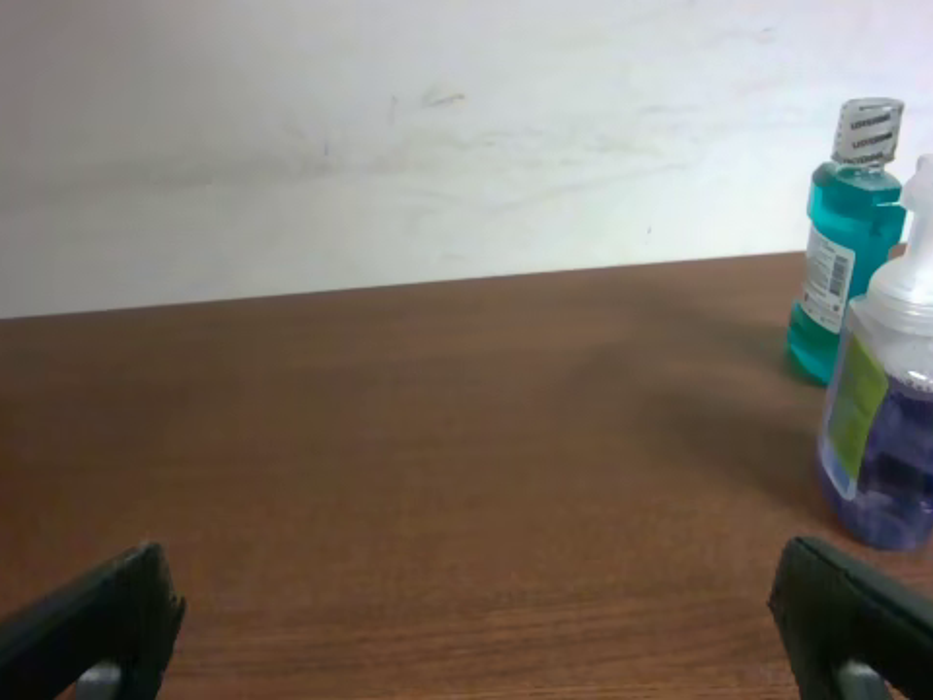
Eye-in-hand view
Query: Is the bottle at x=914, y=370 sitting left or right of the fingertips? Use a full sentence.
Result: Horizontally, the bottle at x=914, y=370 is offset from the gripper to the right.
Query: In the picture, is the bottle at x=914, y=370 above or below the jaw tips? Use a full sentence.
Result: The bottle at x=914, y=370 appears above the jaw tips in the picture.
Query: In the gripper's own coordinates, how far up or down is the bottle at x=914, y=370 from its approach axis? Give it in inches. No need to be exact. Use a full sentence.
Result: In the gripper frame, the vertical correction needed to align with the bottle at x=914, y=370 is 2 in down.
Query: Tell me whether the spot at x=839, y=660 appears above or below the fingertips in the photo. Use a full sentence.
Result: The spot at x=839, y=660 appears below the fingertips in the photo.
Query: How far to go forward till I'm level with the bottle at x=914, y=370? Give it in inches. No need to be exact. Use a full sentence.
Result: The approach-axis offset between the TCP and the bottle at x=914, y=370 is 6 in.
